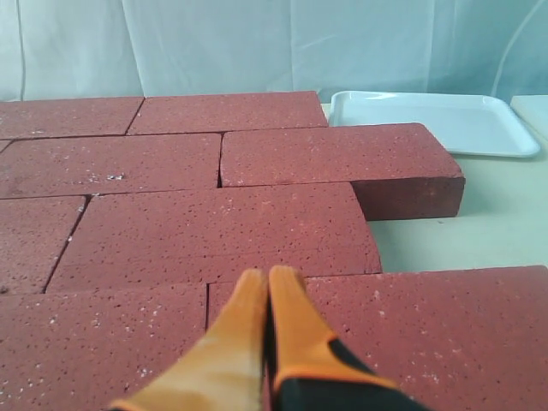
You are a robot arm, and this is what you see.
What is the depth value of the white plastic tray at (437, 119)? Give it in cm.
roughly 63 centimeters
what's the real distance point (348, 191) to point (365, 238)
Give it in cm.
roughly 7 centimeters
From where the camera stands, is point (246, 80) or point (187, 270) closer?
point (187, 270)
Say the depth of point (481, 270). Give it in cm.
roughly 30 centimeters
